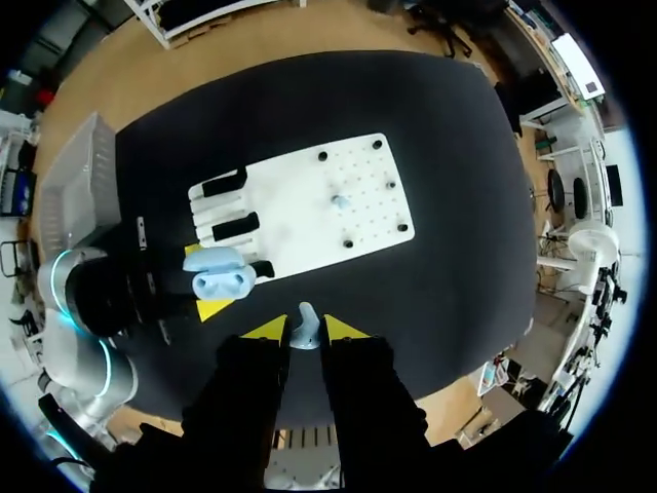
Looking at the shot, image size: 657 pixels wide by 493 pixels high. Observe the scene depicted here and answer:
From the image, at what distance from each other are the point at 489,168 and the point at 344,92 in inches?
11.43

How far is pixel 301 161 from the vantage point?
27.9 centimetres

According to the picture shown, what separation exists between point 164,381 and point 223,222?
0.365m

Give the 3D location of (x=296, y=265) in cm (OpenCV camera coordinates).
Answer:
(-2.4, 3.4, 28.5)

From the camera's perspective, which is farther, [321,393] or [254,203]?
[321,393]

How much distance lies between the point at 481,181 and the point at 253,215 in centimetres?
37.5

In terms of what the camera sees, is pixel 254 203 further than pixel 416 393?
No

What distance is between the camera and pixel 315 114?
280mm

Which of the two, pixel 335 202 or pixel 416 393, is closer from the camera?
pixel 335 202

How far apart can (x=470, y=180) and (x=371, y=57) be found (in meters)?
0.278

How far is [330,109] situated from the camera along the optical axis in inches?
11.00

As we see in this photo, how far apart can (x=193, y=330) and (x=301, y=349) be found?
17.7 cm

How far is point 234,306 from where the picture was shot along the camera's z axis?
0.291m

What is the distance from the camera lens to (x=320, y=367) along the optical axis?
0.302 meters

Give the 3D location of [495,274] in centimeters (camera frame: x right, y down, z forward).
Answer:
(33.6, 6.5, 29.7)

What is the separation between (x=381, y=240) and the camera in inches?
11.29

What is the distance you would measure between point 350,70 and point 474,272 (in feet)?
1.313

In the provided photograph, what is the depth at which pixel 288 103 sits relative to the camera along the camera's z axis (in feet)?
0.912

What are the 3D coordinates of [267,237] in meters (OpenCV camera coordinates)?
(-0.062, -0.003, 0.282)

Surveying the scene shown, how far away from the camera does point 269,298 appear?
29.2 centimetres

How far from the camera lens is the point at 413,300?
29.7 cm
